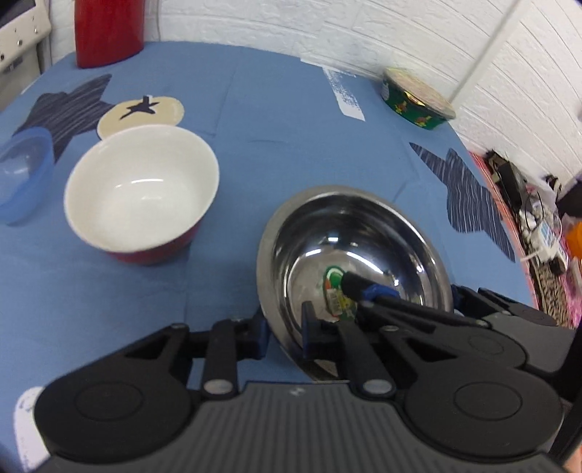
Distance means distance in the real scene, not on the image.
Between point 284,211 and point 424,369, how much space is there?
117mm

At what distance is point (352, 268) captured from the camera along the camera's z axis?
19.8 centimetres

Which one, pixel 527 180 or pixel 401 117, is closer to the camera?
pixel 401 117

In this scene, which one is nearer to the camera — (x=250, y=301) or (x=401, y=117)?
(x=250, y=301)

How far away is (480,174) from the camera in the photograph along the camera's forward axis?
41.5 cm

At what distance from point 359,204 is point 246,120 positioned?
0.591ft

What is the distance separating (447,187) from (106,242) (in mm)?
398

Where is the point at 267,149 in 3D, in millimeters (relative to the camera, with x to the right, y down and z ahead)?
(-34, -95, 268)

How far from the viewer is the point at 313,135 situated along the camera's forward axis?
11.98 inches

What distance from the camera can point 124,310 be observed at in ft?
0.496

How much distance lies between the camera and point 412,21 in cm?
36.3

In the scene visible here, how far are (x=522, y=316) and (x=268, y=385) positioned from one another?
18.0cm

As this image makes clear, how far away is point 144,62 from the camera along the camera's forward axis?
314 millimetres

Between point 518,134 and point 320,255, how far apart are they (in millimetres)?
810

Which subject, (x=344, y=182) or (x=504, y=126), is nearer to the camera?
(x=344, y=182)

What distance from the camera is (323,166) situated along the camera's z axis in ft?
0.915

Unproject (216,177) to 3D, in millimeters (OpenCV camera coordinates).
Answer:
(-52, -40, 160)

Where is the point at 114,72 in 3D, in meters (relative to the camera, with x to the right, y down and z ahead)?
(-0.285, -0.260, 0.281)

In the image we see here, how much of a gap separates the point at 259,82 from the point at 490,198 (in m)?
0.422

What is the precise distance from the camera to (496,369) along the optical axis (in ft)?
0.179

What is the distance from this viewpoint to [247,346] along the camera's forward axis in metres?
0.097

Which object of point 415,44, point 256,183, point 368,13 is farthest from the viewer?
point 415,44

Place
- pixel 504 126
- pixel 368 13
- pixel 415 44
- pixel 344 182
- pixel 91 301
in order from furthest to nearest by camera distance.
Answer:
pixel 504 126, pixel 415 44, pixel 368 13, pixel 344 182, pixel 91 301
